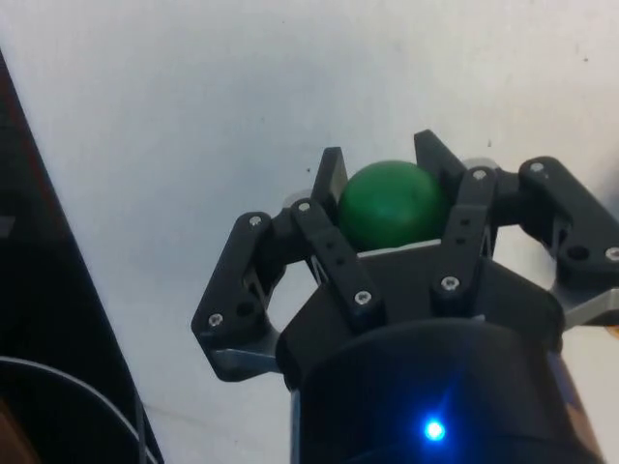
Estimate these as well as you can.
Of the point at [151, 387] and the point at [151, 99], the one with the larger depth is the point at [151, 387].
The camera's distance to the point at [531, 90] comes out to 34 centimeters.
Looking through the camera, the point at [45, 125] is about 39 centimeters away.
